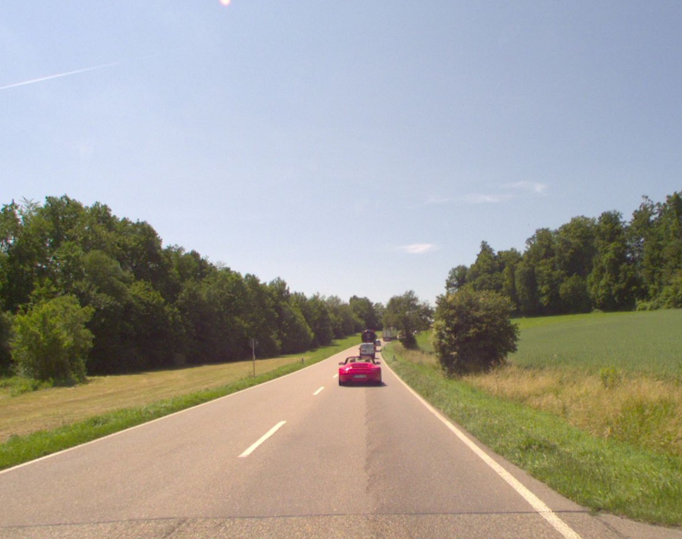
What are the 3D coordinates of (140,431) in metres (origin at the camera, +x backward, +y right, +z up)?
(-12.15, -4.27, -3.44)

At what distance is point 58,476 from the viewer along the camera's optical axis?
25.5 ft

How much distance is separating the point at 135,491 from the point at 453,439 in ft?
17.3

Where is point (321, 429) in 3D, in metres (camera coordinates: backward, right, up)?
(-11.05, -0.37, -3.11)

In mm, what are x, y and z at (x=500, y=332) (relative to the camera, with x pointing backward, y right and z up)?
(-33914, 9561, -3729)

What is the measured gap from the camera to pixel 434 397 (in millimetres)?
16857

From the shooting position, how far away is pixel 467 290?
36368mm

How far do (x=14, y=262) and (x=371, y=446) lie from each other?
8113 centimetres

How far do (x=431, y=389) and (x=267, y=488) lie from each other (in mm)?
12515

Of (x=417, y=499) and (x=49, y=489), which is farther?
(x=49, y=489)

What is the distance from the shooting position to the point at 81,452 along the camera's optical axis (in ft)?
32.2

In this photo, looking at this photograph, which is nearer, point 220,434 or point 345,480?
point 345,480

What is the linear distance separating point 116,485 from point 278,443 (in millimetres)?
3160

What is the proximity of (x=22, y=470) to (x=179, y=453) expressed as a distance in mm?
2203

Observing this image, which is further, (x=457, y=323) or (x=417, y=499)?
(x=457, y=323)

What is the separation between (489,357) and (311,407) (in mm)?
20381

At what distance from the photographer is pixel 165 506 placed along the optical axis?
5717 mm

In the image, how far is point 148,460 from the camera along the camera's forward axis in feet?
28.0

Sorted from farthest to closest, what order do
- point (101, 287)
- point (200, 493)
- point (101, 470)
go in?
point (101, 287) > point (101, 470) > point (200, 493)

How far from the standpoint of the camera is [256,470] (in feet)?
24.1

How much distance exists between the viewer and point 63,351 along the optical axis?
46771 mm

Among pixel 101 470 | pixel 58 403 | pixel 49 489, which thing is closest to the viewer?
pixel 49 489

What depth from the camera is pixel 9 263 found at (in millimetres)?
75450
